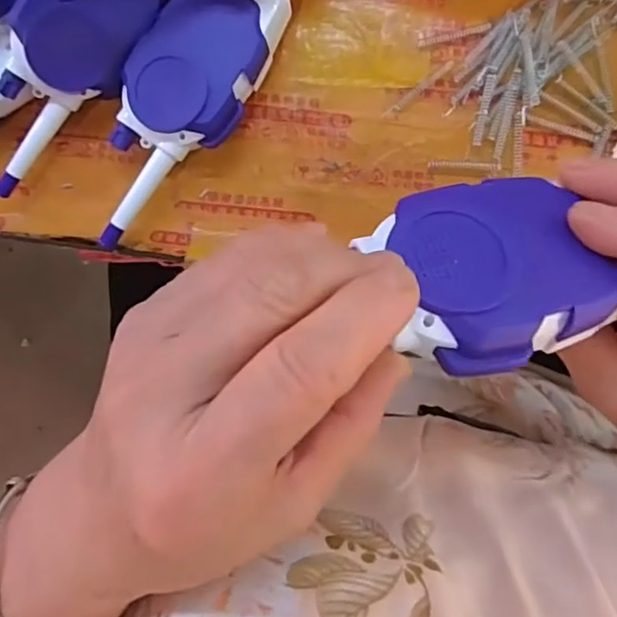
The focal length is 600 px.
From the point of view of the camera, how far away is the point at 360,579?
20.4 cm

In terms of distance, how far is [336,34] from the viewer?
324 mm

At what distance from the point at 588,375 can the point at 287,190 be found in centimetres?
17.6

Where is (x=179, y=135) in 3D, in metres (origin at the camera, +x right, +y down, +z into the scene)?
(-0.070, -0.093, 0.306)

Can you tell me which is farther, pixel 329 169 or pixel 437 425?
pixel 329 169

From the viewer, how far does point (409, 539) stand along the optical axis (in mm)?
219

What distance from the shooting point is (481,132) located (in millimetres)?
321

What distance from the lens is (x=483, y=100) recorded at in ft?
1.042

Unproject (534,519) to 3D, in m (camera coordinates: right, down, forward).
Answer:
(0.081, 0.074, 0.235)

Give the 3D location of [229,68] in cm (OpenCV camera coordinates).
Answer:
(-4.1, -12.6, 29.6)

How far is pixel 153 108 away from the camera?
11.86 inches

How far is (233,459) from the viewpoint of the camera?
5.46 inches

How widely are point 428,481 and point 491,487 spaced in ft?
0.080

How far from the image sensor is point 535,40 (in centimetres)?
30.8

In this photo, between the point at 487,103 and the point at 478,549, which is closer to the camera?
the point at 478,549

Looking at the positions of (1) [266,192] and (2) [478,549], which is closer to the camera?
(2) [478,549]

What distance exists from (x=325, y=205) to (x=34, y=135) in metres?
0.168

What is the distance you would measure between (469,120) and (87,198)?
223 millimetres

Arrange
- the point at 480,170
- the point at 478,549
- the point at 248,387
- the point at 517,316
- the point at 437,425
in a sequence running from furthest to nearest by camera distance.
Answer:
the point at 480,170 → the point at 437,425 → the point at 478,549 → the point at 517,316 → the point at 248,387

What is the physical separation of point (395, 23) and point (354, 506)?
25.0 cm

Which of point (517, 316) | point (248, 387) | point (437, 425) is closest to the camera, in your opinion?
point (248, 387)

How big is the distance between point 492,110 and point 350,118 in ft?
0.253

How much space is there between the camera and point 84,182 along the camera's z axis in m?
0.340
